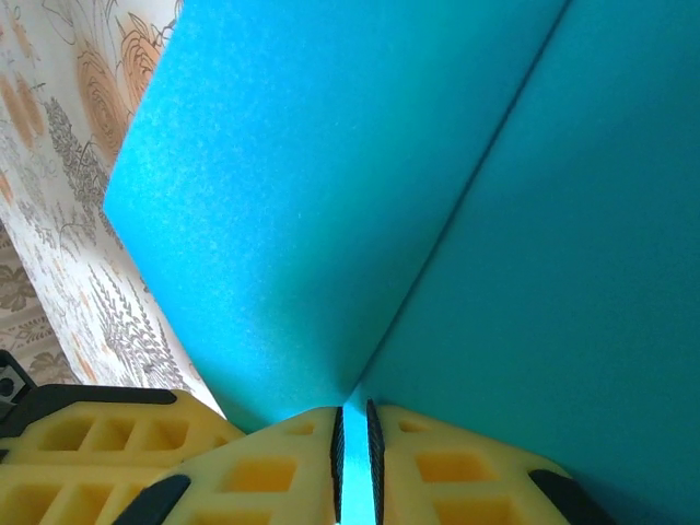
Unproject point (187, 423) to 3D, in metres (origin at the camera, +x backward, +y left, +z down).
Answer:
(-0.112, 0.044, 0.043)

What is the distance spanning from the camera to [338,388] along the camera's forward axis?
0.092 meters

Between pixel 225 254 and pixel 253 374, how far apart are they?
0.102 ft

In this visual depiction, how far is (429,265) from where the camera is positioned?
66mm

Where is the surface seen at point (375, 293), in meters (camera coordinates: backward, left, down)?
(-0.074, -0.004, 0.005)

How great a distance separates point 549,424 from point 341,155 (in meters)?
0.050

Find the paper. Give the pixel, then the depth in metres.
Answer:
[329, 197], 0.065 metres

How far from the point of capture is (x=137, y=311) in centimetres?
21.0

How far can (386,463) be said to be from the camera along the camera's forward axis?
68 millimetres

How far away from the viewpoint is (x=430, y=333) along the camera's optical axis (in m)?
0.072

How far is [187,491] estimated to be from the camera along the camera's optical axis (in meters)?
0.060

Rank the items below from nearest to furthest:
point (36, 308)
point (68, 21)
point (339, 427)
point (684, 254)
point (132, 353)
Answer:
point (684, 254), point (339, 427), point (68, 21), point (132, 353), point (36, 308)

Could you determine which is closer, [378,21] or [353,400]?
[378,21]

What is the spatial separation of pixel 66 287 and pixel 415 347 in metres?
0.368

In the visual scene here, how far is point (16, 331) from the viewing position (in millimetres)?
603

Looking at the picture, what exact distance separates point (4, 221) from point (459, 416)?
1.985 feet

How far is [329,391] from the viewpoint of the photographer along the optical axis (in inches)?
3.64

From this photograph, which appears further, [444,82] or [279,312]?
[279,312]
